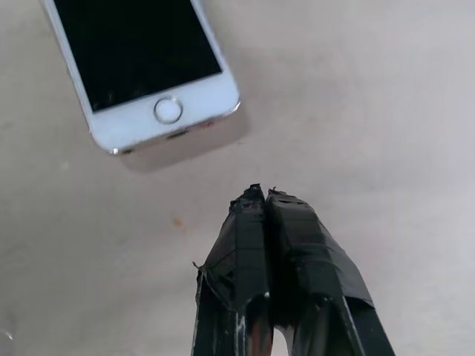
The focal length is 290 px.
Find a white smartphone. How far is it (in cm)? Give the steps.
Position in the image: (141, 70)
Opposite edges: (73, 82), (211, 29)
Size in the image = √((211 - 73)² + (82 - 29)²) = 148 px
True size ≈ 5.8 cm
Depth = focal length × true size / size in the image = 290 × 5.8 / 148 = 11.4 cm
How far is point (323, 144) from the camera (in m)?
0.13
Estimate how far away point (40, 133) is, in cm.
11.4
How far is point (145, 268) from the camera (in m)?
0.11
